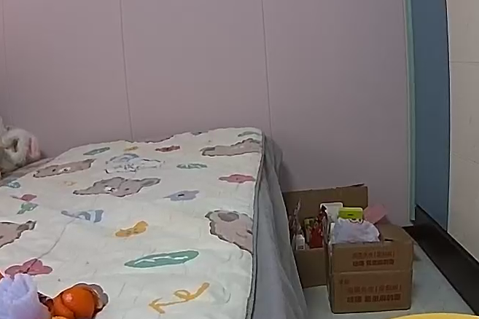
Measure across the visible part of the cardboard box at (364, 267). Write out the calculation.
True size ≈ 28.1 cm
Edges: (329, 269), (412, 266)
Apparent size = √((412 − 329)² + (269 − 266)²) = 83 px
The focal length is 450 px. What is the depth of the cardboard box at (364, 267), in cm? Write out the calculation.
Depth = focal length × true size / apparent size = 450 × 28.1 / 83 = 152.3 cm
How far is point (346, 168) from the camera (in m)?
1.953
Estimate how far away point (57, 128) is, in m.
1.804
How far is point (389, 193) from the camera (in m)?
1.998
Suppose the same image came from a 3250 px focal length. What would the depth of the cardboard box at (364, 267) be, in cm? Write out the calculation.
Depth = focal length × true size / apparent size = 3250 × 28.1 / 83 = 1100.3 cm
